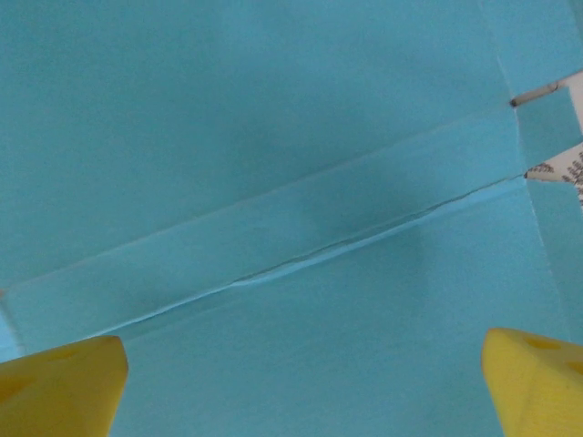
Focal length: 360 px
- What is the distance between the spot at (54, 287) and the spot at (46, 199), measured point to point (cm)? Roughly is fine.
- About 3 cm apart.
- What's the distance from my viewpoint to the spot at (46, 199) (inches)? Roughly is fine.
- It's about 5 in away.
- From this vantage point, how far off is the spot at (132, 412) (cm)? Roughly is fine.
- Roughly 14 cm.
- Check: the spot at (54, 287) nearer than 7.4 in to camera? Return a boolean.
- True
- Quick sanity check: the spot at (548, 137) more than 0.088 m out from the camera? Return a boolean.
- True
